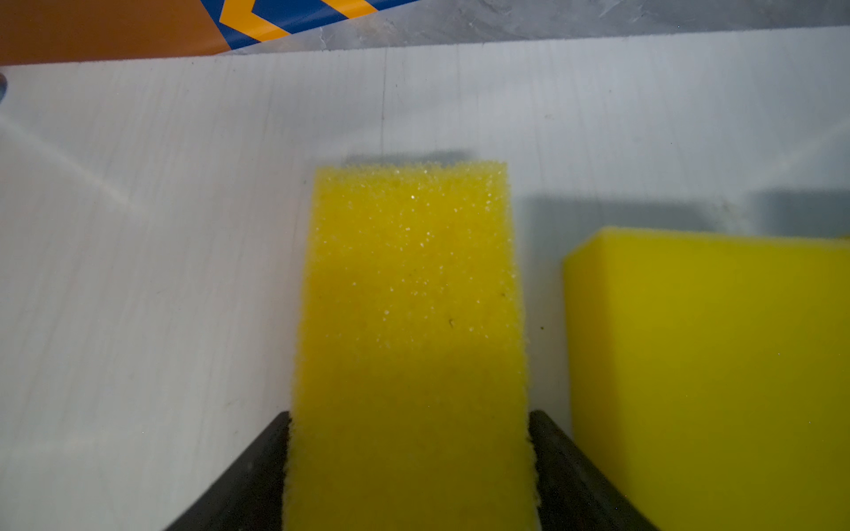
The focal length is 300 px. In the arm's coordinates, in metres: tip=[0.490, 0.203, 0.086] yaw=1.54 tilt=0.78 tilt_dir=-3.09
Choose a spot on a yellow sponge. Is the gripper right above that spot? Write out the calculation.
Yellow sponge: pixel (408, 284)
Where the gripper would land: (411, 427)
Offset right in the image ≈ 0.000 m
Offset up in the image ≈ 0.039 m
Image right, in the arm's axes = (cos(yaw), sin(yaw)) = (cos(1.54), sin(1.54)) = (0.031, 1.000)
Image up, in the arm's axes = (-sin(yaw), cos(yaw)) = (-1.000, 0.031)
Move = offset right × image right + offset up × image up = 0.000 × (0.031, 1.000) + 0.039 × (-1.000, 0.031) = (-0.039, 0.001) m
New position = tip + move = (0.490, 0.203) + (-0.039, 0.001) = (0.451, 0.204) m
Distance to move = √((-0.039)² + 0.001²) = 0.039 m
Lined up (within 0.02 m)? 0.039 ≥ 0.02, so no
